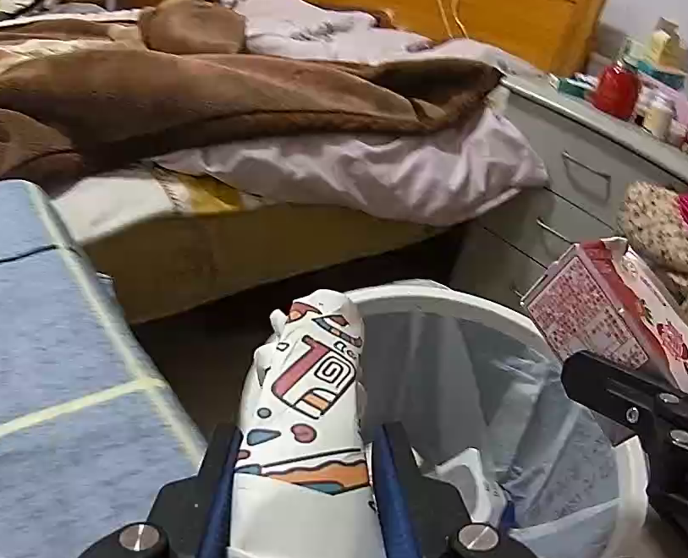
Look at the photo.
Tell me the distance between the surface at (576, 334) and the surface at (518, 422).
20.8 cm.
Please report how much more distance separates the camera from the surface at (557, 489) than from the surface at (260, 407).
22.3 cm.
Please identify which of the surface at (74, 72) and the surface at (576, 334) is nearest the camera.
The surface at (576, 334).
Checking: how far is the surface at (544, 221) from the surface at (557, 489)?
64.7 cm.
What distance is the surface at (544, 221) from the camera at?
88.8 cm.
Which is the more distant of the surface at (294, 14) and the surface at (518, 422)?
The surface at (294, 14).
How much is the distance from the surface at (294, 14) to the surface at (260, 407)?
159.8 cm.
